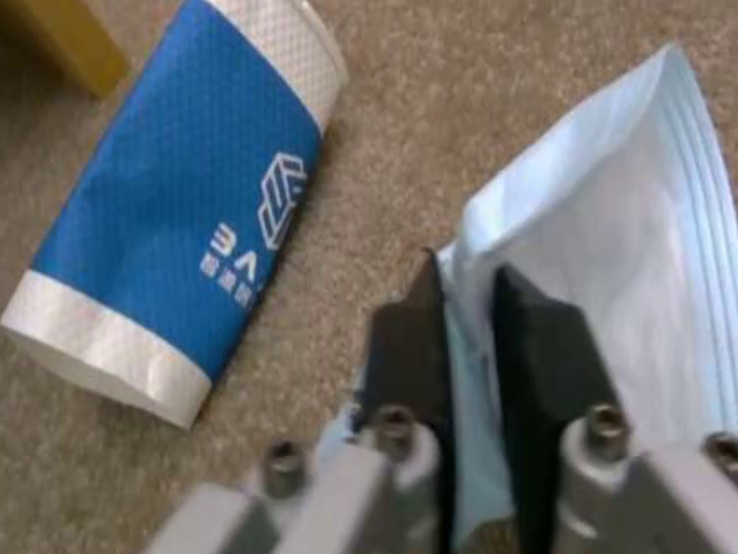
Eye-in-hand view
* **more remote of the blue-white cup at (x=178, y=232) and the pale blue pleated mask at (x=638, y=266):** the blue-white cup
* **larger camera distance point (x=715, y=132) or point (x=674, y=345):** point (x=715, y=132)
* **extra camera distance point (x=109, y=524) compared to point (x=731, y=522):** 14 centimeters
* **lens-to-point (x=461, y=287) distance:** 13 centimeters
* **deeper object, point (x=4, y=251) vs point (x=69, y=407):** point (x=4, y=251)
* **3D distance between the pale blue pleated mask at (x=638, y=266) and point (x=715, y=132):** 5 centimeters
